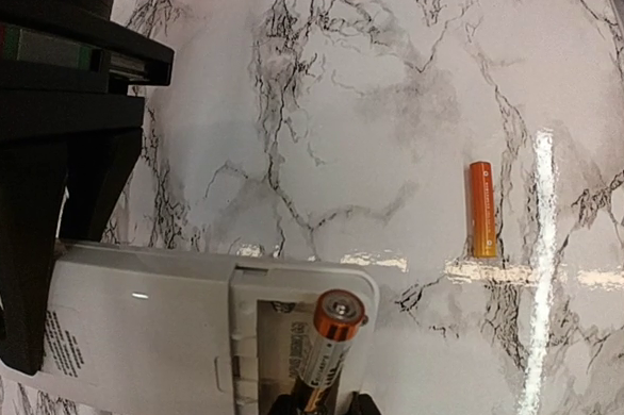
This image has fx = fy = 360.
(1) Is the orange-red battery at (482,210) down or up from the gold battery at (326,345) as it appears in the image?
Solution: up
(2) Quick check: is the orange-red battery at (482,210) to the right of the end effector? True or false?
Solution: True.
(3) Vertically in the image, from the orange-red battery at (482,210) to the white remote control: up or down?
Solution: down
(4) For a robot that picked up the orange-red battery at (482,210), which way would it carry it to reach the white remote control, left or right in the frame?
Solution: left
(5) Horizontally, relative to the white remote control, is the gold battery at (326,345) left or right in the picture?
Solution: right
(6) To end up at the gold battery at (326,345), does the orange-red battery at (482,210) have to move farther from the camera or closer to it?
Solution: closer
